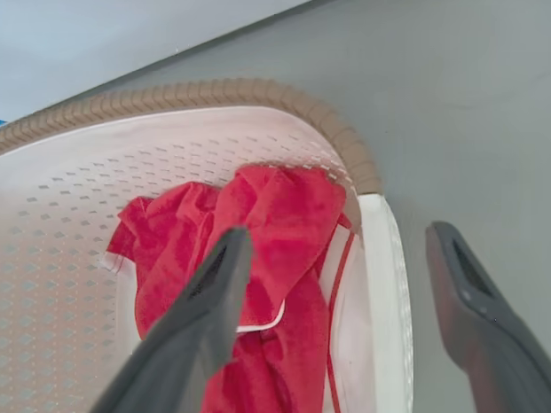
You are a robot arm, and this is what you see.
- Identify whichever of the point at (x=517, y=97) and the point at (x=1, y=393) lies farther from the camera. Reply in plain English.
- The farther one is the point at (x=1, y=393).
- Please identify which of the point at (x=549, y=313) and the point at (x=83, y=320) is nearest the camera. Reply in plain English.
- The nearer one is the point at (x=549, y=313).
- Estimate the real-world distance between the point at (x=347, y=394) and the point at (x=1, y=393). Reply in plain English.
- It's about 22.8 centimetres.
